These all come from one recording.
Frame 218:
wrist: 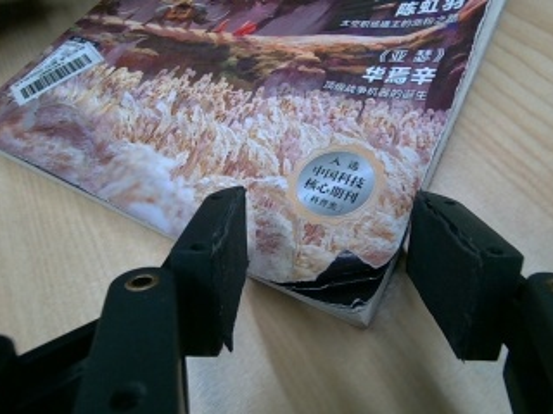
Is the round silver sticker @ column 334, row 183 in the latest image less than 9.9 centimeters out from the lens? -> No
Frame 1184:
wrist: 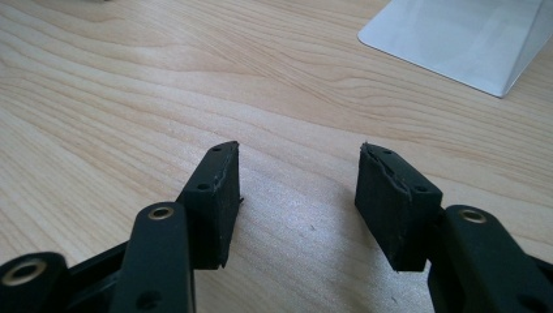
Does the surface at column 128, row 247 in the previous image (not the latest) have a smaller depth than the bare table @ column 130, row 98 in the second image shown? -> No
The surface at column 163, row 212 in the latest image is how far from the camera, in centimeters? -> 6.7 centimeters
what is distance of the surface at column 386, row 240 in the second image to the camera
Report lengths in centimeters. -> 7.7 centimeters
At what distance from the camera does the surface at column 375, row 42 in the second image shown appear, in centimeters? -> 16.8 centimeters
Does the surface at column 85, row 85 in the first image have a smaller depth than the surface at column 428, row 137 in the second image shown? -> No
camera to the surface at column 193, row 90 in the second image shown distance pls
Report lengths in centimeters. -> 14.3 centimeters
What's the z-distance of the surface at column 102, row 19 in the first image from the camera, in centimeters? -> 25.2 centimeters
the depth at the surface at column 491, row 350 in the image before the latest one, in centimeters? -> 7.4 centimeters
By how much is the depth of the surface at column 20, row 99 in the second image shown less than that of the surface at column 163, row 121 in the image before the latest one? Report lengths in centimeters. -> 4.9 centimeters
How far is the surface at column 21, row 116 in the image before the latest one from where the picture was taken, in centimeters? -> 21.7 centimeters
